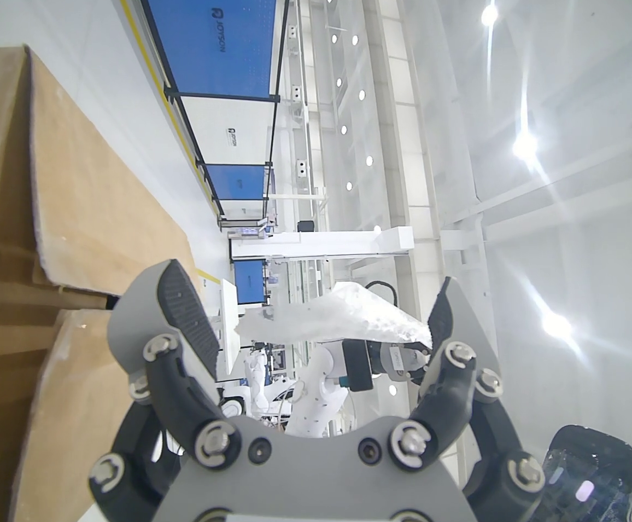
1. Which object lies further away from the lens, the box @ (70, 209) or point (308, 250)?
Point (308, 250) is further.
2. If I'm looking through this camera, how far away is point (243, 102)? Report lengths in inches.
I'd say 111.4 in.
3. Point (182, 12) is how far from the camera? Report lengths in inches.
Close to 72.7 in.
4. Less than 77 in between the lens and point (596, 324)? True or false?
False.
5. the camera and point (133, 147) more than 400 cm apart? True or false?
False.
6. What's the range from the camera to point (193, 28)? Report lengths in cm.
198.1 cm, roughly.
